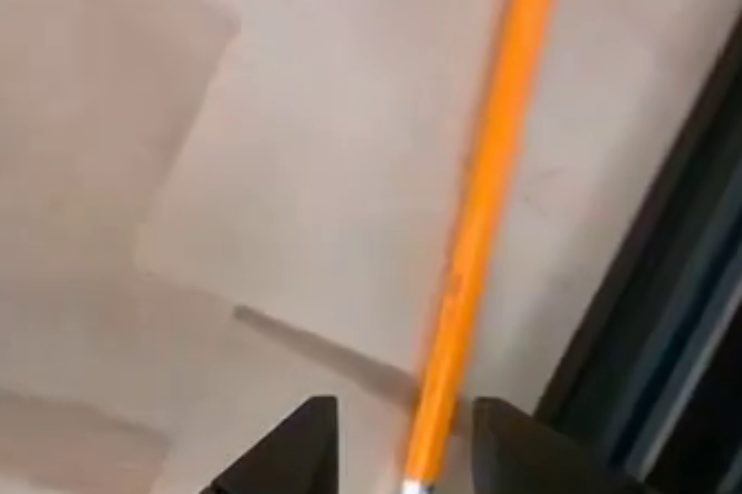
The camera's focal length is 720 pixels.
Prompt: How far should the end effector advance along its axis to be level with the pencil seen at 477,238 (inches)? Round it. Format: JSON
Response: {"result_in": 2}

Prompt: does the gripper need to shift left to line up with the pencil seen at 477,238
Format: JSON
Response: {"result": false}

